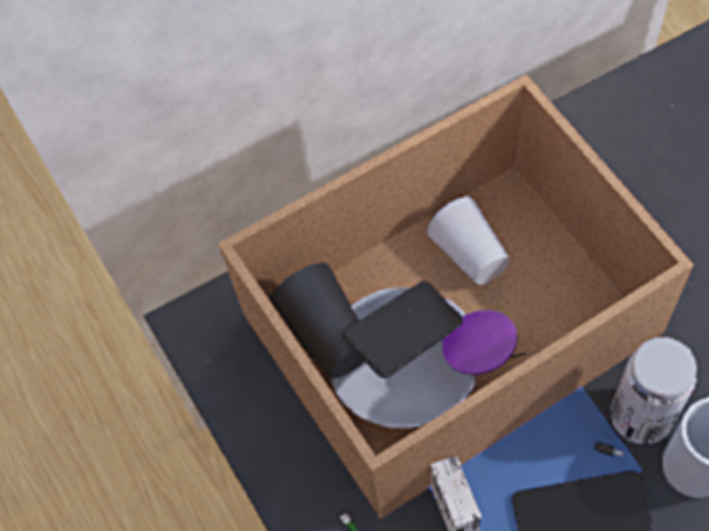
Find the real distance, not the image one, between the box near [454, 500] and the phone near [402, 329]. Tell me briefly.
Looks like 19.6 cm.

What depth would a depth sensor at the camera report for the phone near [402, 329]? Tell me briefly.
117.9 cm, roughly.

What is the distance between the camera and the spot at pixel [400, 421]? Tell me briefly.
About 120.0 cm.

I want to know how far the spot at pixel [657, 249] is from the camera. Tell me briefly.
I'd say 114.4 cm.

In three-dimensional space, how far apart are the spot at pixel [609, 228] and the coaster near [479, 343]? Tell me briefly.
20.3 cm

